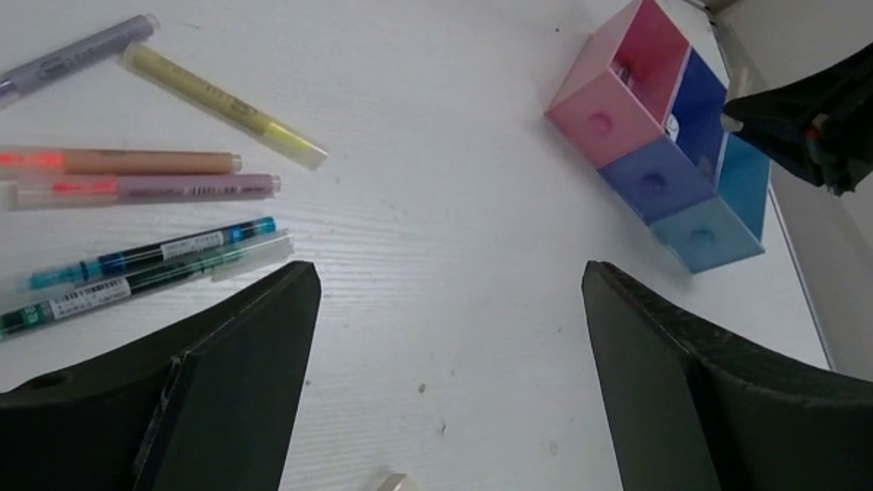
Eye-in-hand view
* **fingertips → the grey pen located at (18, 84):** 24.3 centimetres
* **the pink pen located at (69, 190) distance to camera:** 25.8 centimetres
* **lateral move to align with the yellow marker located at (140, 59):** Left by 16.9 centimetres
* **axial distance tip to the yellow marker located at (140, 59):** 17.0 centimetres
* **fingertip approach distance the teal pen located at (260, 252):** 9.2 centimetres
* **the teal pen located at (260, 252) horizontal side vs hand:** Left
